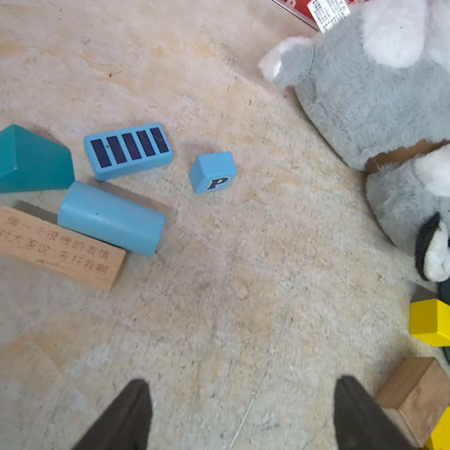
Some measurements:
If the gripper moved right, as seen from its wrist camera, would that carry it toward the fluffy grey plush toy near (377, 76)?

Yes

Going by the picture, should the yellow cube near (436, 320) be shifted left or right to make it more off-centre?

Right

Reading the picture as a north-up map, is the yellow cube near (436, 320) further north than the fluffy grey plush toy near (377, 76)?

No

